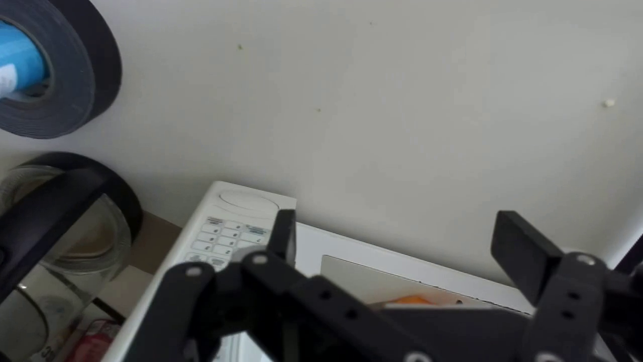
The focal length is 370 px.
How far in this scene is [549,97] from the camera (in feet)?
1.200

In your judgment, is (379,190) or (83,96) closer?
(83,96)

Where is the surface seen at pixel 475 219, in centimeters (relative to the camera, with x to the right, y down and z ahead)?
(18.5, 4.5, 45.0)

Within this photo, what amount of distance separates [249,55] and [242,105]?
0.055 meters

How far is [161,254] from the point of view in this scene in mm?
515

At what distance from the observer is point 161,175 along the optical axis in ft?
1.488

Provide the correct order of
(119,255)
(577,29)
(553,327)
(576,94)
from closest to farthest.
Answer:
(553,327) < (577,29) < (576,94) < (119,255)

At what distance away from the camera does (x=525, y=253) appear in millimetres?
134

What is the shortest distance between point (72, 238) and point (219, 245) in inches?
9.03

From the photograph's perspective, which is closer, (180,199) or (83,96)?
(83,96)

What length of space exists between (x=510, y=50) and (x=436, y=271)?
266mm

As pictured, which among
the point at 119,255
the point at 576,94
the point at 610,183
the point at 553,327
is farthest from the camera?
the point at 119,255

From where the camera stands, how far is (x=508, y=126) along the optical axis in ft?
1.263

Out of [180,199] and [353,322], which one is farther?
[180,199]

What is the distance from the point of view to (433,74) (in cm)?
36.4

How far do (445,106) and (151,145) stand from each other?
1.093 feet

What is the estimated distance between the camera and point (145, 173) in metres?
0.455

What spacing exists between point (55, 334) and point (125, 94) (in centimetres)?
25.8

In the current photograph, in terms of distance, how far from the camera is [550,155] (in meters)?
0.398

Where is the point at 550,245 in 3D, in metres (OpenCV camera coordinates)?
(0.078, 0.022, 0.128)

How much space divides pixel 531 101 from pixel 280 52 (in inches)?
10.05

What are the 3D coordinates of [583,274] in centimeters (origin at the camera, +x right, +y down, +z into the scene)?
(7.6, 2.7, 10.7)

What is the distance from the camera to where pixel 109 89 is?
1.250ft
